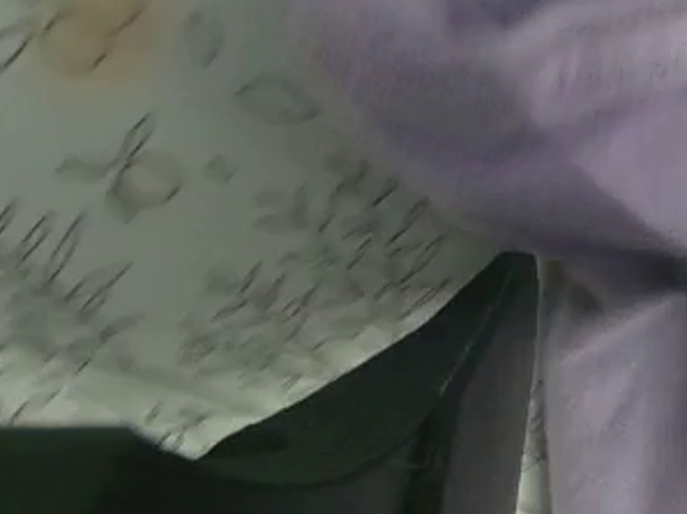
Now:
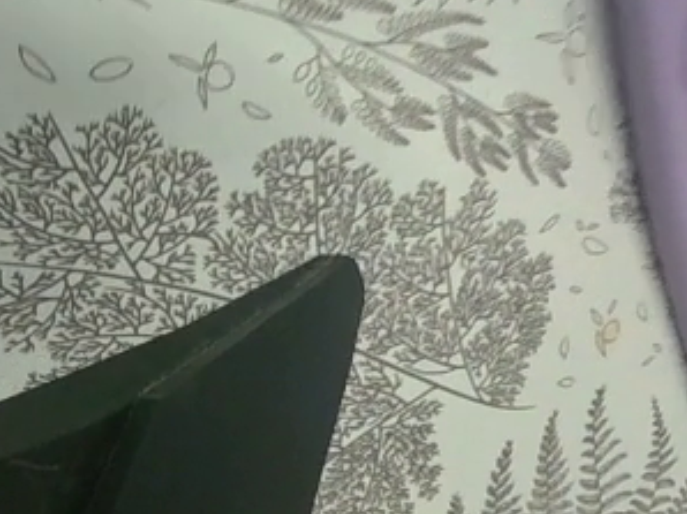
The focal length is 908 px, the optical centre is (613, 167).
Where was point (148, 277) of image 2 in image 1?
out of view
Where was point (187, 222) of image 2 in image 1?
out of view
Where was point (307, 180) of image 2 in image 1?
out of view
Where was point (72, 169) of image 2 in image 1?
out of view
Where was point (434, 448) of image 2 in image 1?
out of view
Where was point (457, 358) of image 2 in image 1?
out of view
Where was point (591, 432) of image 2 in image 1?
out of view
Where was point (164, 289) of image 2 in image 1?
out of view
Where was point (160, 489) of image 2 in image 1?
on the gripper
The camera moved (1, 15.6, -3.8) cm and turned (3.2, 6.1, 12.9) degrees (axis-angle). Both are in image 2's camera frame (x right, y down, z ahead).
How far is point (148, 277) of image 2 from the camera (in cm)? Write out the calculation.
Match in image 1: out of view, so can't triangulate
Depth ≈ 18.1 cm
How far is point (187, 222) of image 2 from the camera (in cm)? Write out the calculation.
Match in image 1: out of view, so can't triangulate
Depth ≈ 18.4 cm
